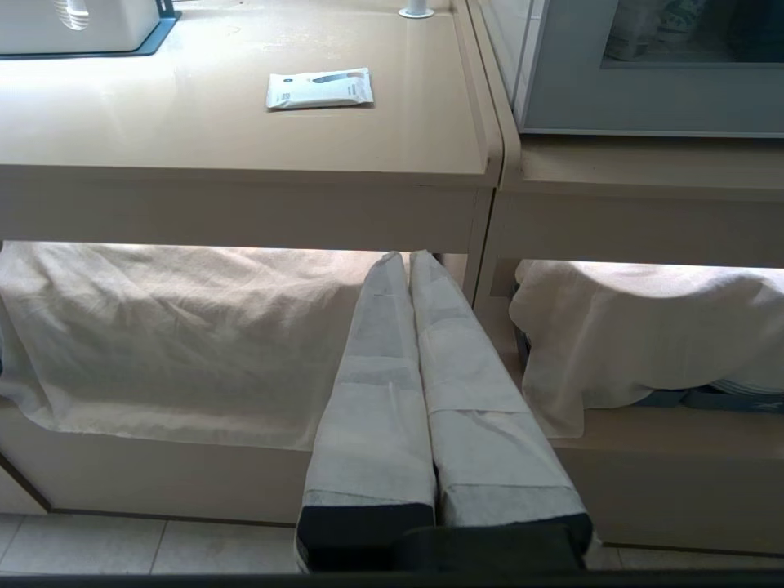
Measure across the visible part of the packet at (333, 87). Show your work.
Real span ≈ 11.9 cm
Endpoints: (268, 93), (369, 85)
Span in the image = √((369 − 268)² + (93 − 85)²) = 101 px
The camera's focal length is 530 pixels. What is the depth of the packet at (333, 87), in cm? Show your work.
Distance from the camera = focal length × real span ÷ span in the image = 530 × 11.9 ÷ 101 = 62.4 cm
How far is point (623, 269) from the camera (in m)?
0.759
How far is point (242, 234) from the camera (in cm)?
55.9
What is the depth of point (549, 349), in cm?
85.6
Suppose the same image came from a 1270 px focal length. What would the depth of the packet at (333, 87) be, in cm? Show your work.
Distance from the camera = focal length × real span ÷ span in the image = 1270 × 11.9 ÷ 101 = 149.6 cm
